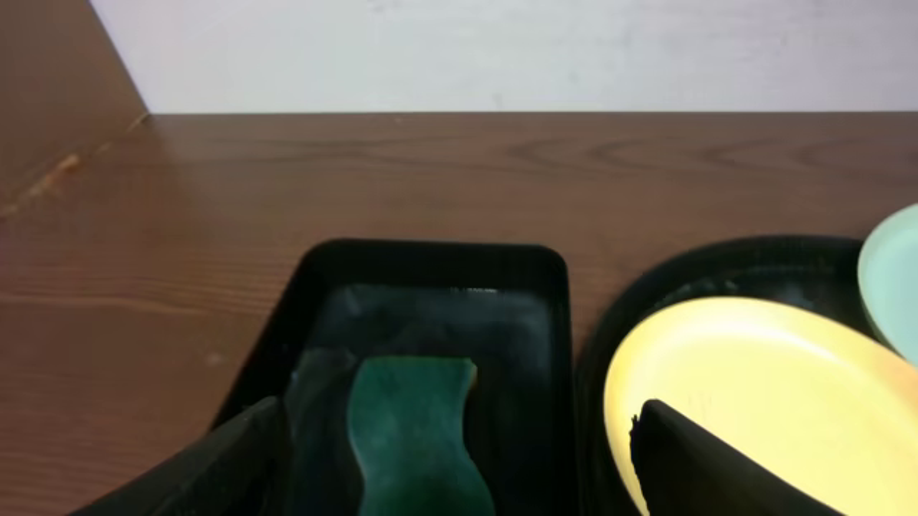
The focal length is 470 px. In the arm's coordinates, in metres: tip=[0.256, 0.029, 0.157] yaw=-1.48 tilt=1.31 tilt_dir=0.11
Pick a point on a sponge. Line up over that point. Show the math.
Sponge: at (416, 429)
Where the gripper would land: below the image
Offset right in the image ≈ -0.030 m
Offset up in the image ≈ 0.076 m
Image right, in the arm's axes = (cos(yaw), sin(yaw)) = (cos(-1.48), sin(-1.48)) = (0.091, -0.996)
Image up, in the arm's axes = (-sin(yaw), cos(yaw)) = (0.996, 0.091)
Move = offset right · image right + offset up · image up = -0.030 · (0.091, -0.996) + 0.076 · (0.996, 0.091) = (0.073, 0.037) m
Goal = tip + move = (0.256, 0.029) + (0.073, 0.037) = (0.329, 0.066) m
Distance to move = √(0.073² + 0.037²) = 0.082 m
Already lined up (within 0.02 m)? 0.082 ≥ 0.02, so no
